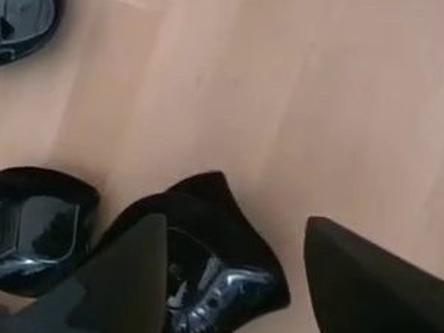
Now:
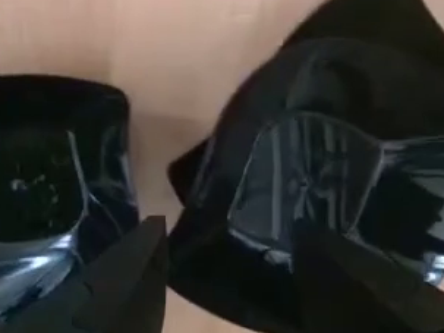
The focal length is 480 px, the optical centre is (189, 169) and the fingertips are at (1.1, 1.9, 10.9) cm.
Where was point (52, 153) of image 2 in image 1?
[65, 215]
